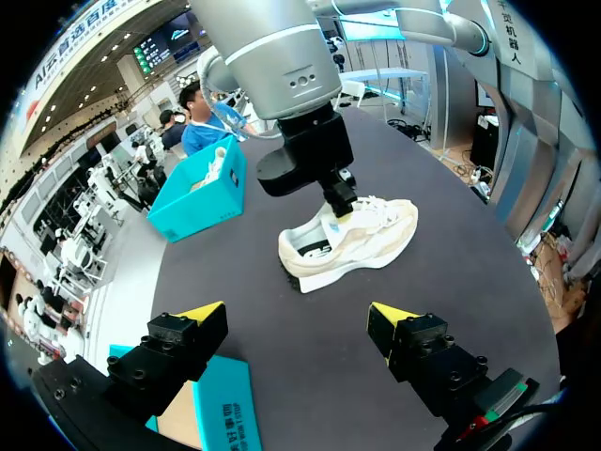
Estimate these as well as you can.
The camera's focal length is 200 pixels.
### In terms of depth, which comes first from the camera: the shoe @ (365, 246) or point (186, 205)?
The shoe @ (365, 246)

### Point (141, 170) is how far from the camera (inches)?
158.4 in

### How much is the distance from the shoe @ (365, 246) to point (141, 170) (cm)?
601.7 cm

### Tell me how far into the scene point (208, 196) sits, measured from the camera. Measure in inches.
19.9 in

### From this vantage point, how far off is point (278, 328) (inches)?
13.1 in

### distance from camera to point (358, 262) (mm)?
339 mm

